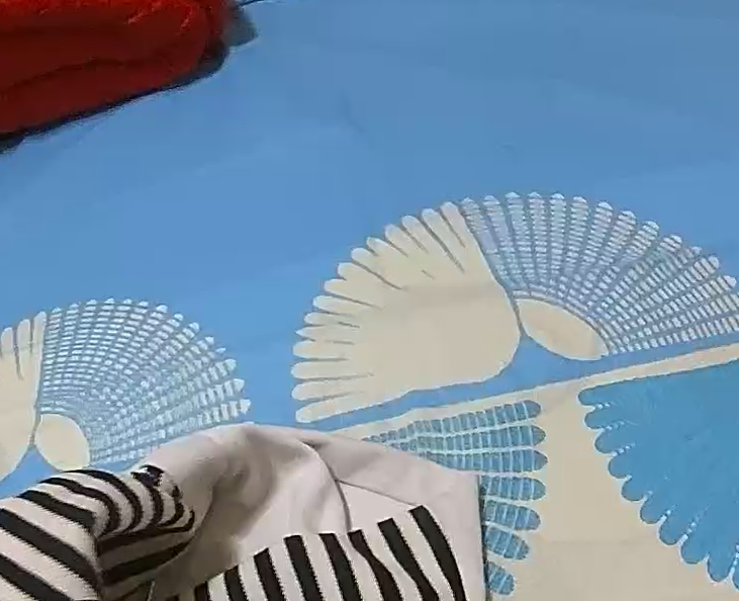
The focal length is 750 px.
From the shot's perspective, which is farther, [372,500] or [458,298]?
[458,298]

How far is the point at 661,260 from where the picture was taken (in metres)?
0.425

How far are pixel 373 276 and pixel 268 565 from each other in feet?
0.660

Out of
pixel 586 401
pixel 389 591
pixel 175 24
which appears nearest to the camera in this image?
pixel 389 591

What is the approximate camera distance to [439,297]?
1.434ft

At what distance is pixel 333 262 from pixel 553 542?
229mm

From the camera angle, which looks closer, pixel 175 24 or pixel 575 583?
pixel 575 583

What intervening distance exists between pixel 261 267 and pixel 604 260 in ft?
0.709

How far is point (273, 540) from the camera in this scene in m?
0.326

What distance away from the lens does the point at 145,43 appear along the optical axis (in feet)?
2.159

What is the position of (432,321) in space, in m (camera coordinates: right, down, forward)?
(0.035, 0.011, 0.426)

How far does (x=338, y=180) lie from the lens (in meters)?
0.535

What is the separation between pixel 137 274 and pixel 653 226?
34.6cm

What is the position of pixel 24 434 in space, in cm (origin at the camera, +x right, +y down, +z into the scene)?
(-21.3, 8.0, 42.9)

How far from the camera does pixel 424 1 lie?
715 millimetres

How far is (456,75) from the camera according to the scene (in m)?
0.604

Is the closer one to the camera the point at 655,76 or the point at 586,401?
the point at 586,401

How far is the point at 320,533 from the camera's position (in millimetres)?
324

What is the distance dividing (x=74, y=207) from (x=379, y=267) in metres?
0.286

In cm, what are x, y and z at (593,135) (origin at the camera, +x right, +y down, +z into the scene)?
(16.2, -12.1, 51.7)

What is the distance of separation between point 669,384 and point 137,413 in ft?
0.977

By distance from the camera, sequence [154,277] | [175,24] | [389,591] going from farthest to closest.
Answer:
[175,24], [154,277], [389,591]

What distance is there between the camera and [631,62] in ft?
1.895
